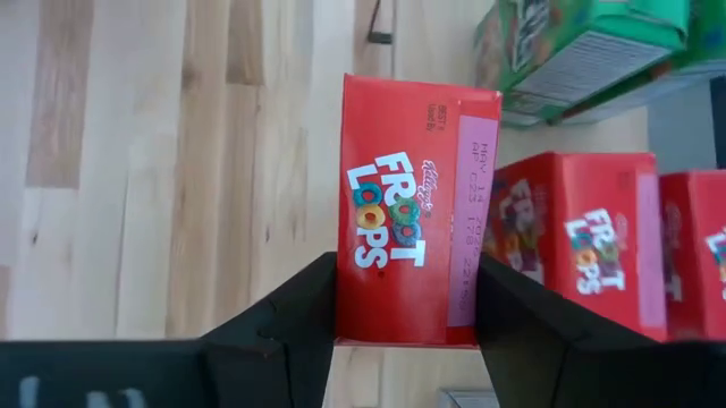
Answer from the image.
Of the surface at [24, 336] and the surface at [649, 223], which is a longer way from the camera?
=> the surface at [24, 336]
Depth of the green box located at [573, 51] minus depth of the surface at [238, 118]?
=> about -22.4 centimeters
